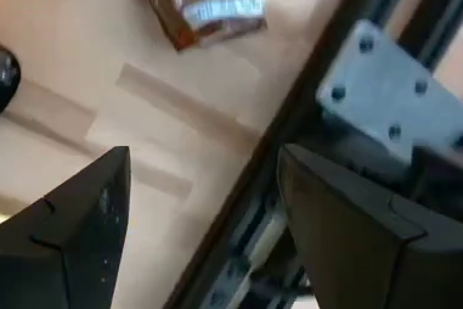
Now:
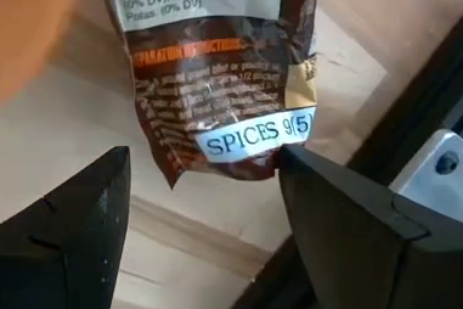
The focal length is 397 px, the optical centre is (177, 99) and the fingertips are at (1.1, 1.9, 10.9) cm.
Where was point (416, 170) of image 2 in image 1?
[346, 50]
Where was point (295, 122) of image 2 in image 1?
[250, 3]
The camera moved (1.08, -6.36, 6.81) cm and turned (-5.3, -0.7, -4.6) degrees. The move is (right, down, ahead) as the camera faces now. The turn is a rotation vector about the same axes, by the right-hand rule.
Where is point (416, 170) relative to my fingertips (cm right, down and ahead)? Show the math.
In image 1: (346, 50)
Lens distortion: small
Corrected for the turn = (346, 50) rotated by (5.3, 0.7, 4.6) degrees = (359, 26)
Parallax in y = 26 - 170 = -144 px
Pixels from centre = 26 - 99 = -73 px
Depth = (focal length * move down - pixels from centre * move ahead) / parallax = (397 * (-6.36) - (-73) * 6.81) / (-144) = (-2524.92 - (-497.13)) / (-144) = -2027.79 / (-144) = 14.1 cm
Right of the camera = (x - centre x) * depth / focal length = (416 - 177) * 14.1 / 397 = 8.5 cm
Down from the camera = (y - centre y) * depth / focal length = (170 - 99) * 14.1 / 397 = 2.5 cm
From the fingertips = (right, down, depth) - fingertips = (8.5, 2.5, 14.1) - (1.1, 1.9, 10.9) = (7.4, 0.6, 3.2) cm
Between the fingers? no
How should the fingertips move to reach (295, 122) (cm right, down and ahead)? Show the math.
In image 1: (250, 3)
Lens distortion: small
Corrected for the turn = (250, 3) rotated by (5.3, 0.7, 4.6) degrees = (266, -30)
Parallax in y = -30 - 122 = -152 px
Pixels from centre = -30 - 99 = -129 px
Depth = (focal length * move down - pixels from centre * move ahead) / parallax = (397 * (-6.36) - (-129) * 6.81) / (-152) = (-2524.92 - (-878.49)) / (-152) = -1646.43 / (-152) = 10.8 cm
Right of the camera = (x - centre x) * depth / focal length = (295 - 177) * 10.8 / 397 = 3.2 cm
Down from the camera = (y - centre y) * depth / focal length = (122 - 99) * 10.8 / 397 = 0.6 cm
From the fingertips = (right, down, depth) - fingertips = (3.2, 0.6, 10.8) - (1.1, 1.9, 10.9) = (2.1, -1.3, -0.1) cm
Between the fingers? maybe
